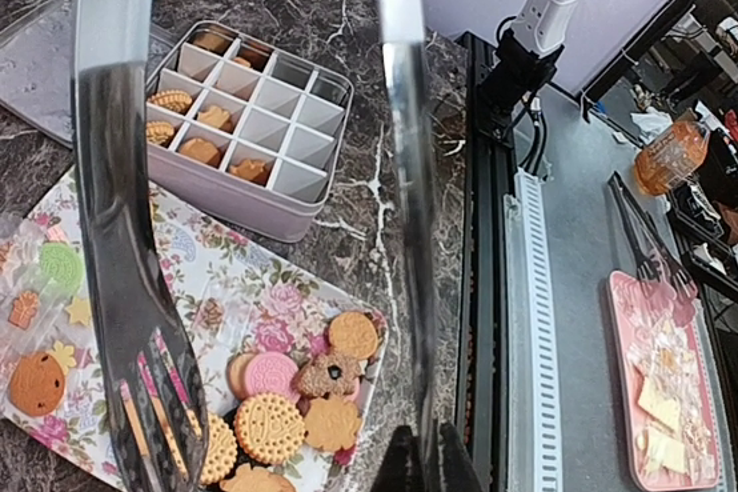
<question>If a robot asked for the leftmost of the green round cookie at pixel 60,263 and the round tan cookie at pixel 353,336 picked the green round cookie at pixel 60,263, did it make a mistake?</question>
<answer>no</answer>
<question>Viewed from the camera, which direction does the round tan cookie at pixel 353,336 move if it trades places with the green round cookie at pixel 60,263: left or right?</question>
<answer>left</answer>
